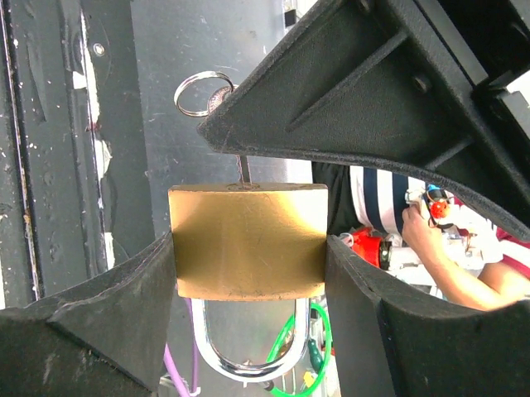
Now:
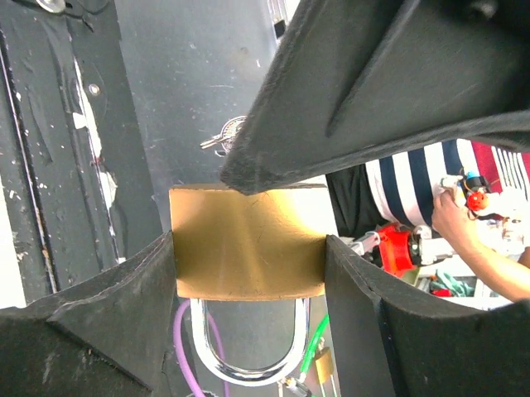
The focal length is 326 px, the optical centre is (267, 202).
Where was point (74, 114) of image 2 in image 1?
[75, 73]
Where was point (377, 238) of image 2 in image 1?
[351, 240]
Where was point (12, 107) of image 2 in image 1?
[5, 54]
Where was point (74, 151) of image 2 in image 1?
[70, 113]
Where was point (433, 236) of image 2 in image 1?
[402, 245]
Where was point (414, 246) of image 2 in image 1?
[384, 252]
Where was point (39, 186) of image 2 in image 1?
[28, 145]
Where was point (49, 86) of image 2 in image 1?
[50, 37]
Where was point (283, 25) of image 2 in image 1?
[293, 14]
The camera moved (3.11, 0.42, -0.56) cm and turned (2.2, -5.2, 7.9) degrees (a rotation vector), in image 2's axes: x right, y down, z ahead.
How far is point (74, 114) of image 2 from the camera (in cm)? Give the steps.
Match in image 1: (75, 73)
Lens distortion: small
Without the rotation = (75, 73) rotated by (-2.2, 5.2, -7.9) degrees = (101, 117)
Parallax in x = 101 - 74 = 27 px
Pixels from centre = 101 - 267 = -166 px
Depth = (focal length * move right - pixels from centre * move ahead) / parallax = (326 * 3.11 - (-166) * (-0.56)) / 27 = (1013.86 - 92.96) / 27 = 920.9 / 27 = 34.1 cm
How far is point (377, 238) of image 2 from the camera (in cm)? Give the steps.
Match in image 1: (351, 240)
Lens distortion: small
Without the rotation = (351, 240) rotated by (-2.2, 5.2, -7.9) degrees = (389, 240)
Parallax in x = 389 - 377 = 12 px
Pixels from centre = 389 - 267 = 122 px
Depth = (focal length * move right - pixels from centre * move ahead) / parallax = (326 * 3.11 - 122 * (-0.56)) / 12 = (1013.86 - (-68.32)) / 12 = 1082.18 / 12 = 90.2 cm
